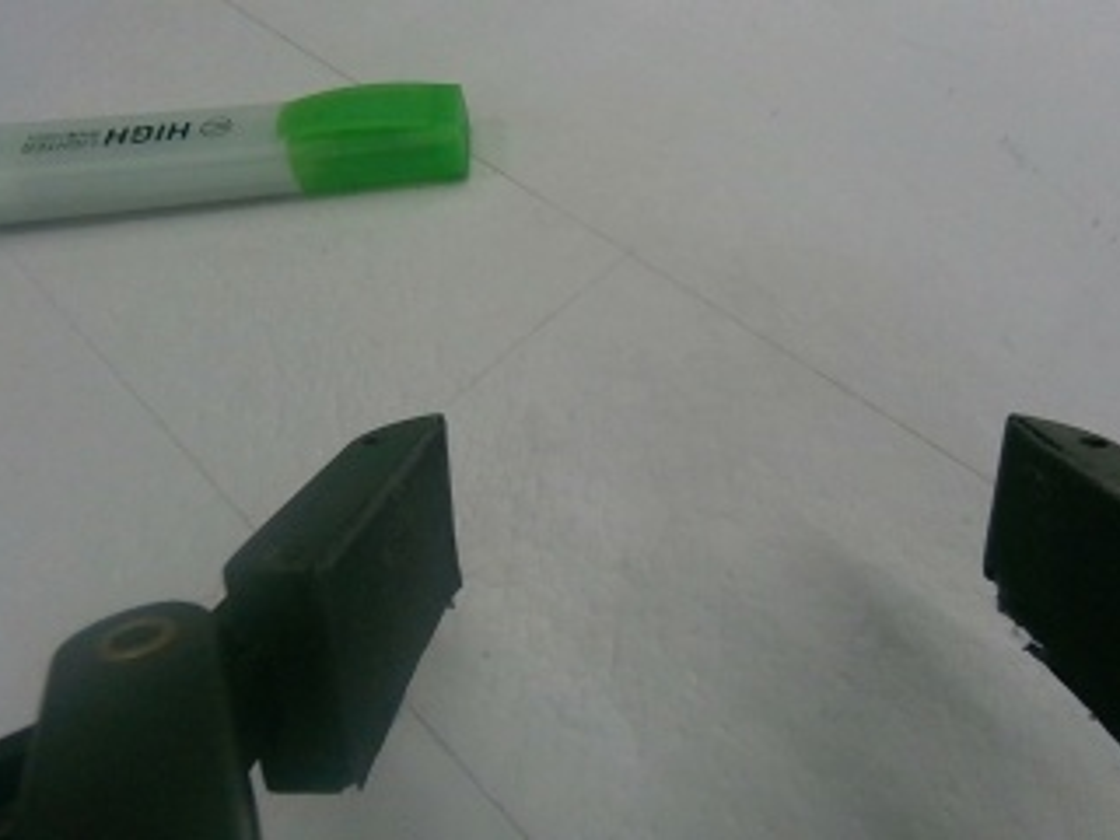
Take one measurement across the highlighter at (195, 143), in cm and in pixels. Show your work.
Physical size ≈ 2.3 cm
Edge pixels: (192, 109), (202, 203)
Size in the image = √((202 − 192)² + (203 − 109)²) = 95 px
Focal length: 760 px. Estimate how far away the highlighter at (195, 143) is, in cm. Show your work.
Distance = focal length × physical size ÷ size in the image = 760 × 2.3 ÷ 95 = 18.4 cm
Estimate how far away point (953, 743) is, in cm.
11.5
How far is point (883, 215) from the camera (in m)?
0.175
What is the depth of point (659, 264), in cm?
16.8
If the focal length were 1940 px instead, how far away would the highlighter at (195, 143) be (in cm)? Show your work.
Distance = focal length × physical size ÷ size in the image = 1940 × 2.3 ÷ 95 = 47.0 cm
